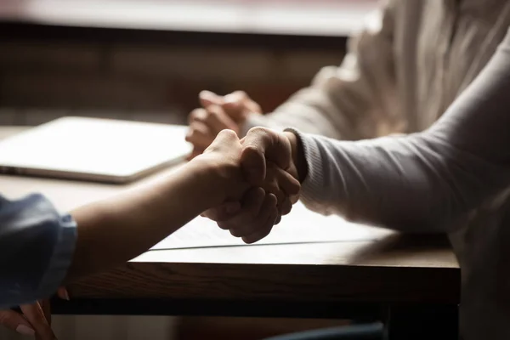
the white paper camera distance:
1.49 m
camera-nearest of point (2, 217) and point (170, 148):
point (2, 217)
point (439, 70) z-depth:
1.75 m
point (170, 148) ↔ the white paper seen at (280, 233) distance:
0.36 m
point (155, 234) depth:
1.25 m
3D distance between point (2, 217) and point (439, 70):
0.78 m
